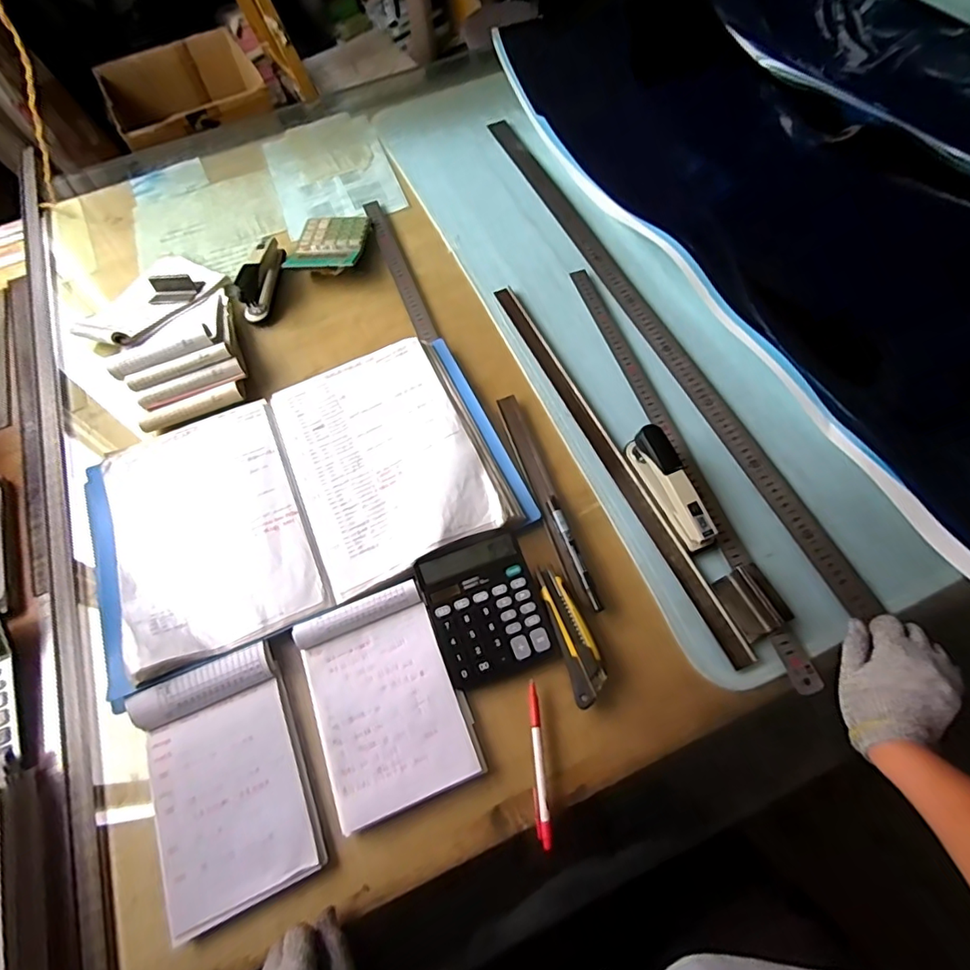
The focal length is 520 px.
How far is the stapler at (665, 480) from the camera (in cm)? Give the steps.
Opposite edges: (637, 432), (709, 546)
Real span ~ 15.4 cm
Span in the image = sqrt((709 - 637)**2 + (546 - 432)**2) = 135 px
Depth = focal length * real span / span in the image = 520 * 15.4 / 135 = 59.3 cm
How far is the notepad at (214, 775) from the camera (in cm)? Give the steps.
Opposite edges: (194, 667), (250, 906)
Real span ~ 23.5 cm
Span in the image = sqrt((250 - 194)**2 + (906 - 667)**2) = 245 px
Depth = focal length * real span / span in the image = 520 * 23.5 / 245 = 49.9 cm
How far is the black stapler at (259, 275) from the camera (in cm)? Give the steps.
Opposite edges: (272, 236), (249, 323)
Real span ~ 13.7 cm
Span in the image = sqrt((272 - 249)**2 + (323 - 236)**2) = 90 px
Depth = focal length * real span / span in the image = 520 * 13.7 / 90 = 79.2 cm
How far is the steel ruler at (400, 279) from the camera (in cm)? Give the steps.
Opposite edges: (371, 202), (430, 342)
Real span ~ 23.8 cm
Span in the image = sqrt((430 - 371)**2 + (342 - 202)**2) = 152 px
Depth = focal length * real span / span in the image = 520 * 23.8 / 152 = 81.4 cm
